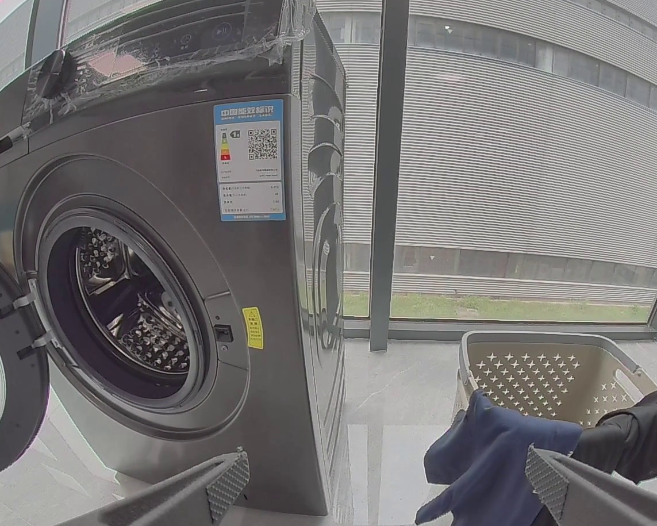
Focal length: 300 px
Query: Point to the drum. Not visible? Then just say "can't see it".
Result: (123, 313)
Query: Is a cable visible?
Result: No
